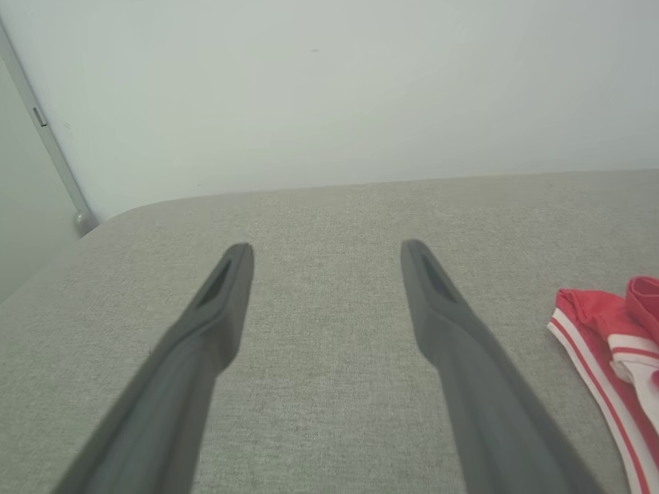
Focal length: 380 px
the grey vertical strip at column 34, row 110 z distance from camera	73.1 cm.
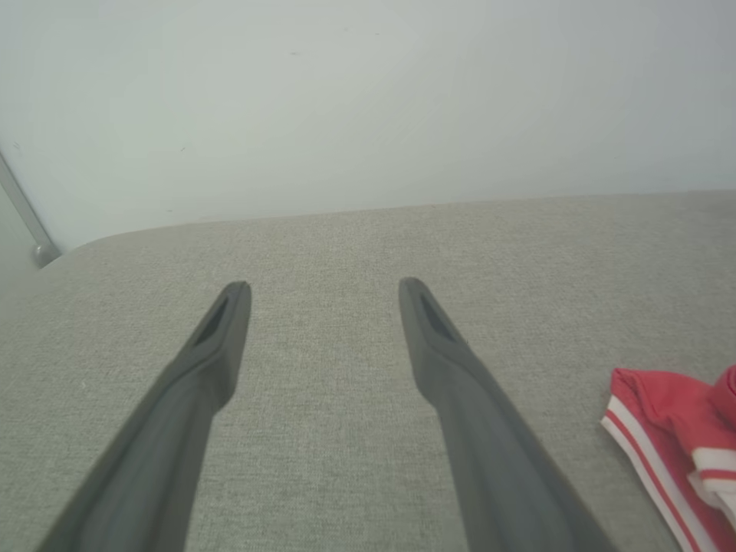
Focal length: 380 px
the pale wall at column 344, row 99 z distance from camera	55.7 cm.
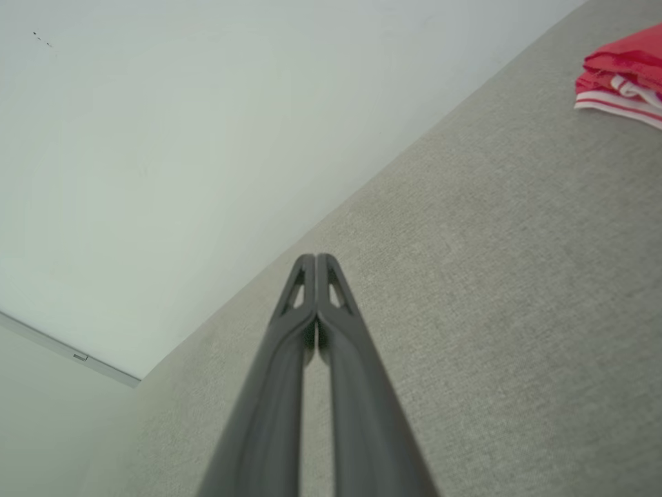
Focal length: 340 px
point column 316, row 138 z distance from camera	62.7 cm.
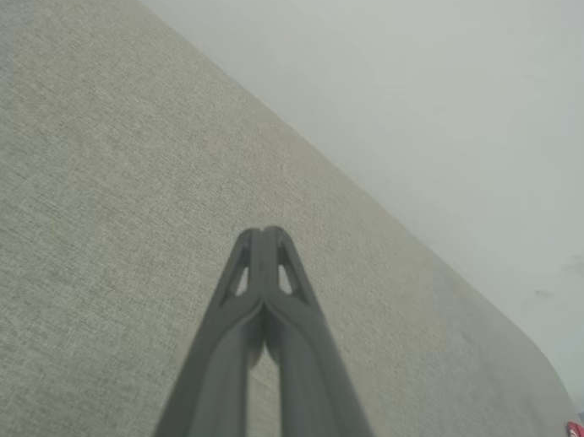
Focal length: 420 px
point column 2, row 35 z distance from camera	23.2 cm.
